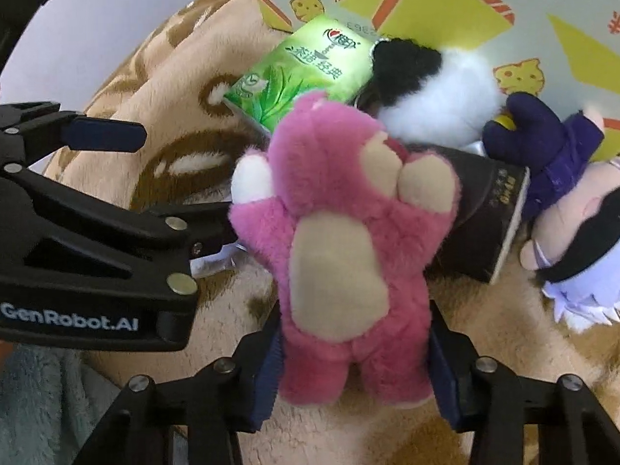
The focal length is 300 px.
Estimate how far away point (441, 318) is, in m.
0.101
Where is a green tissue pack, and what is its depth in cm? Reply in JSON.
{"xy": [303, 72], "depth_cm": 12.9}
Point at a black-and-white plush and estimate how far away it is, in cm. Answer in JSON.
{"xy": [434, 86], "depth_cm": 11.2}
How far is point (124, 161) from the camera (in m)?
0.174
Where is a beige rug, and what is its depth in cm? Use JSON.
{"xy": [527, 346], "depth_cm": 12.0}
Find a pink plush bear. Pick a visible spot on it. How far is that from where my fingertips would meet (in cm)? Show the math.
Where the fingertips would meet: at (357, 314), depth ~ 12.9 cm
Pink plush bear: at (351, 219), depth ~ 9.2 cm
Ahead = object depth - fingertip depth = 9.2 - 12.9 = -3.7 cm
Right of the fingertips ~ -0.2 cm
Down from the fingertips ~ -4.0 cm
Straight-line distance = sqrt(ahead**2 + right**2 + down**2) = sqrt((-3.7)**2 + (-0.2)**2 + (-4.0)**2) = 5.5 cm
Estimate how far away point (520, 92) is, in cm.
11.0
